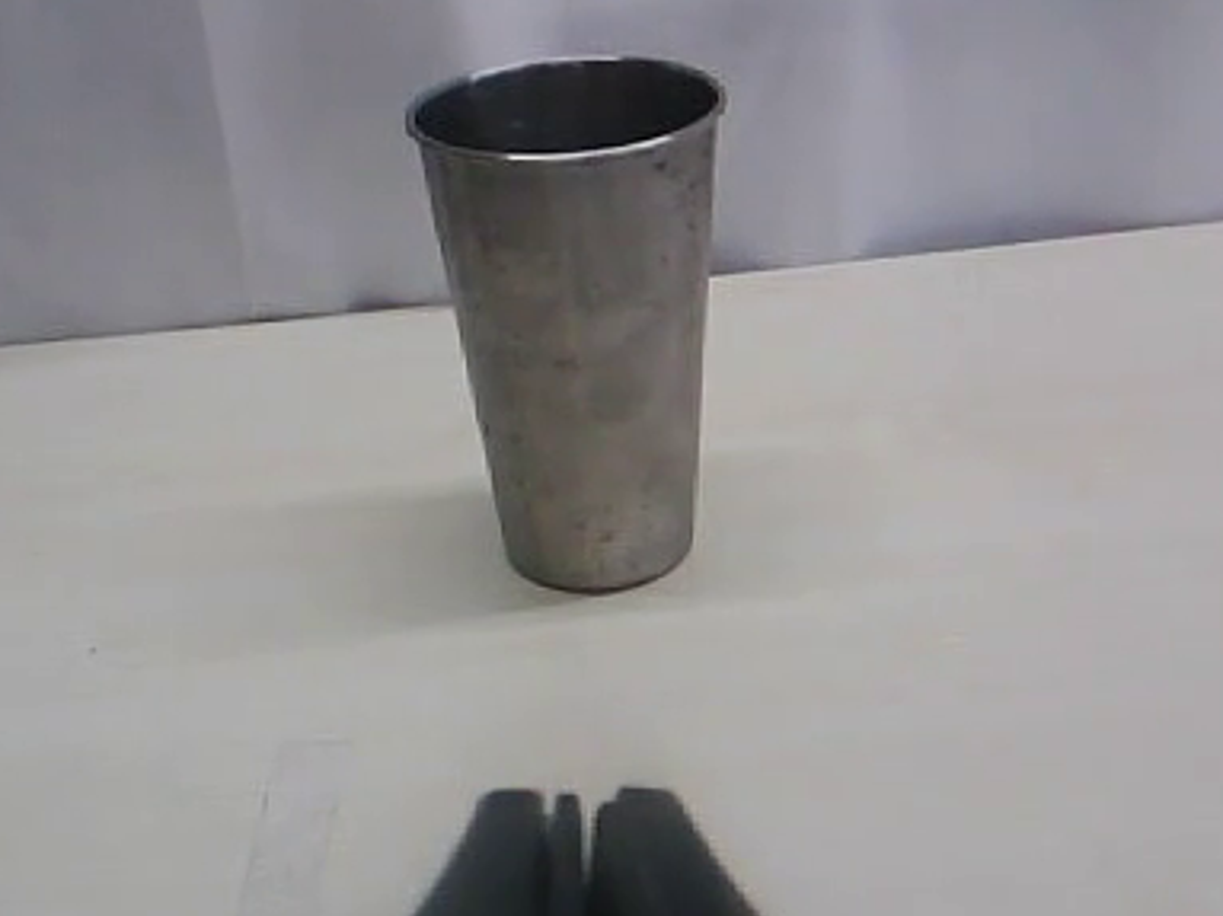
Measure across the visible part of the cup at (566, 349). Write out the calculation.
Physical span ≈ 16.0 cm
Endpoints: (566, 59), (566, 588)
Apparent span = 588 − 59 = 529 px
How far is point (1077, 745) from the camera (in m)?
0.420
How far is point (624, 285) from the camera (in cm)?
42.7
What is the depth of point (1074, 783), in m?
0.407
